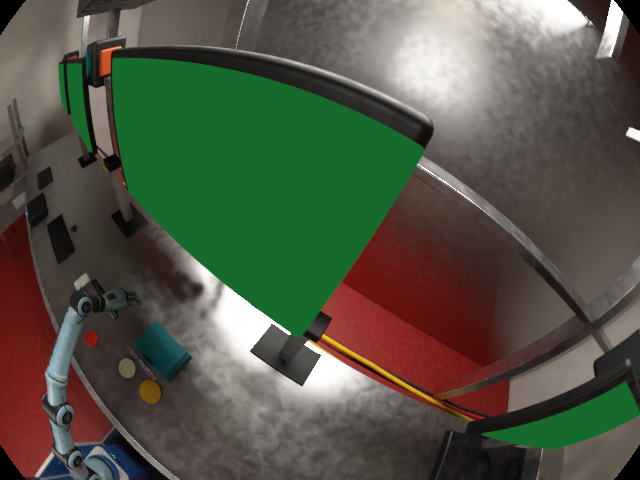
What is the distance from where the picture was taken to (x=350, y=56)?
1170 mm

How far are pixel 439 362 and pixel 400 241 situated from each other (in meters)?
1.52

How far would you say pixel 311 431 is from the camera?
28.40 inches

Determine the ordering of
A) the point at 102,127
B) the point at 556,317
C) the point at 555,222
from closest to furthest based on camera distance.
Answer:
the point at 555,222 → the point at 556,317 → the point at 102,127

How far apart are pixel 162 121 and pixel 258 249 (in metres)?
0.30

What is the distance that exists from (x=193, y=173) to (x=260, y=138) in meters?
0.18

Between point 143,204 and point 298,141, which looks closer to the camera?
point 298,141

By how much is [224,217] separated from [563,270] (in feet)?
7.62

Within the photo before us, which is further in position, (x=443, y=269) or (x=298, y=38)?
(x=443, y=269)

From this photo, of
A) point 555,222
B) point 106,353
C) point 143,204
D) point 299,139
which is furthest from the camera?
point 555,222

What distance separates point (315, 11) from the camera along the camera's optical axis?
1.03m

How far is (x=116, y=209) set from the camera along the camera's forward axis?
1.10 meters

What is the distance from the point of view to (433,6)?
72.2cm

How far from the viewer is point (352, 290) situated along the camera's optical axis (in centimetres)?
241.1

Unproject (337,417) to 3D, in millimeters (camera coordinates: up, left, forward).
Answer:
(-777, -77, 790)

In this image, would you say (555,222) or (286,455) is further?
(555,222)

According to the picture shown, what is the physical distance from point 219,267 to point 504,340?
109.88 inches

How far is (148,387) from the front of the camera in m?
0.61

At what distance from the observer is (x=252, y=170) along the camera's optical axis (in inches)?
10.77

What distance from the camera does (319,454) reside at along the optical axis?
2.142ft

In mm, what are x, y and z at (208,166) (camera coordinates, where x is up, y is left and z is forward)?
(113, 171, 311)

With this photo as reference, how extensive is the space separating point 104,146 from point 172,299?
379.2 cm

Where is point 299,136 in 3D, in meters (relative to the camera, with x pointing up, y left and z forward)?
(0.106, 0.021, 0.217)
